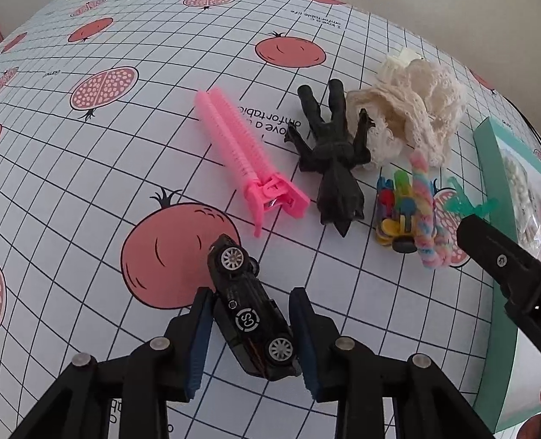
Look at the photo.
### Checking: how far is the spot at pixel <93, 125> from my camera right now? A rough figure will do.
0.17 metres

### How far does the camera sit from the spot at pixel <367, 137>? A rough figure will do.
0.16 metres

### I'd like the distance from the camera to the spot at pixel <153, 295>. A rough figure will do.
0.13 metres

